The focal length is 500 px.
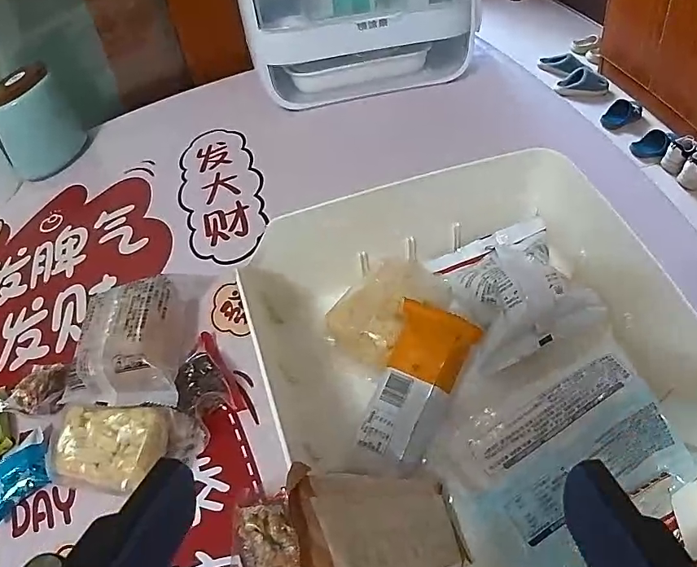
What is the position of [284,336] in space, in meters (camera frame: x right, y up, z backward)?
(-0.045, -0.037, -0.352)

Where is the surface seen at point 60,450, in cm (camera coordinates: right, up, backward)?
(-20.2, -11.0, -29.2)

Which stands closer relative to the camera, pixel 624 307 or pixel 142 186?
pixel 624 307

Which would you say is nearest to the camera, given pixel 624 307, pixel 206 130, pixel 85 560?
pixel 85 560

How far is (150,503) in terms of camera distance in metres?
0.09

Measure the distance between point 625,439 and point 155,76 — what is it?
2.341 feet

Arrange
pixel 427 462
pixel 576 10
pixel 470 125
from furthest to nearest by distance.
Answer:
pixel 576 10 > pixel 470 125 > pixel 427 462

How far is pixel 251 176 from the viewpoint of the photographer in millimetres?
490

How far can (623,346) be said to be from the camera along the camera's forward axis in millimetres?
312

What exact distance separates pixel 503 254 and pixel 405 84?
31.2 cm

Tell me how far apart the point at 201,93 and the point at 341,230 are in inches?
16.21

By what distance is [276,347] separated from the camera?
31.4 cm

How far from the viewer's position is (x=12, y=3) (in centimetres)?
48.0

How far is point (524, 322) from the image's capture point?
0.29 meters

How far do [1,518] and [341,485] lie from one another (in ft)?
0.93

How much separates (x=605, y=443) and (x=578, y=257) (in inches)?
5.94

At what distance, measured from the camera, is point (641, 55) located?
1629 millimetres

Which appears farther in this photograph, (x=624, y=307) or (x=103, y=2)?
(x=103, y=2)

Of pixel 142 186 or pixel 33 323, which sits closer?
pixel 33 323

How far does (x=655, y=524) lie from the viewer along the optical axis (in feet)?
0.24

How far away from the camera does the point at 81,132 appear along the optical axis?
1.885ft

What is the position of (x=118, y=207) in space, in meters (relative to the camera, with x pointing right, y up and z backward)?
(-0.245, 0.085, -0.491)

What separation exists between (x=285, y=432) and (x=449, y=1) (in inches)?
18.56
